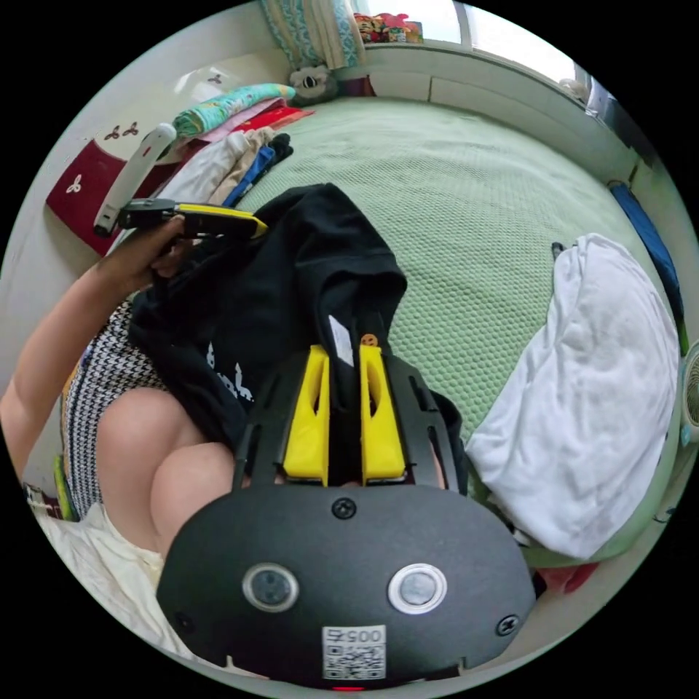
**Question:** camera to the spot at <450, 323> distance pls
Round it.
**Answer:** 18 cm.

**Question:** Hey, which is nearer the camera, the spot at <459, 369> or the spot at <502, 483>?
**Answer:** The spot at <502, 483>.

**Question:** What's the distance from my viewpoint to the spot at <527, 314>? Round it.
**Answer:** 16 cm.

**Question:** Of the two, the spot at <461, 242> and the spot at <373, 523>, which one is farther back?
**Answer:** The spot at <461, 242>.

